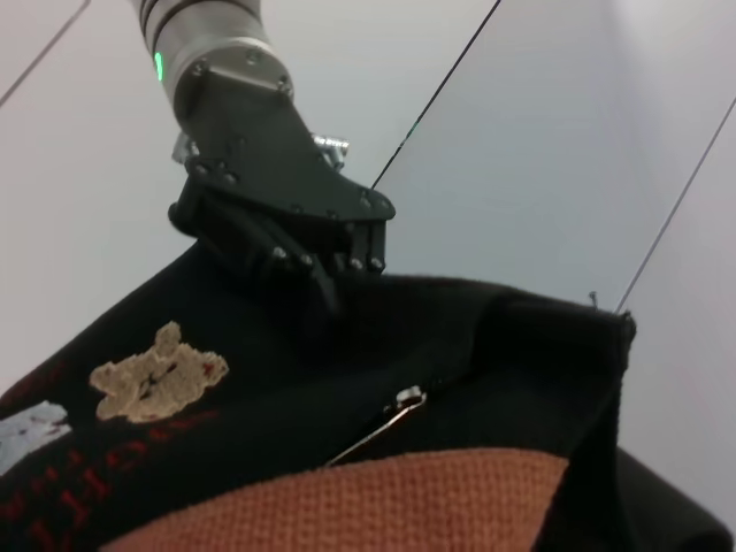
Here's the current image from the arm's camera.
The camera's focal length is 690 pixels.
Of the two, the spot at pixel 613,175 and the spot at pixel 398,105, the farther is the spot at pixel 398,105.
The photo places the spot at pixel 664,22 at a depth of 0.794 m.
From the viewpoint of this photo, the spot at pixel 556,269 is 0.727 m away.
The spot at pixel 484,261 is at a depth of 0.788 m.
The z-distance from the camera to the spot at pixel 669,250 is 0.677 m.
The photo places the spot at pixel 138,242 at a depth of 0.785 m.
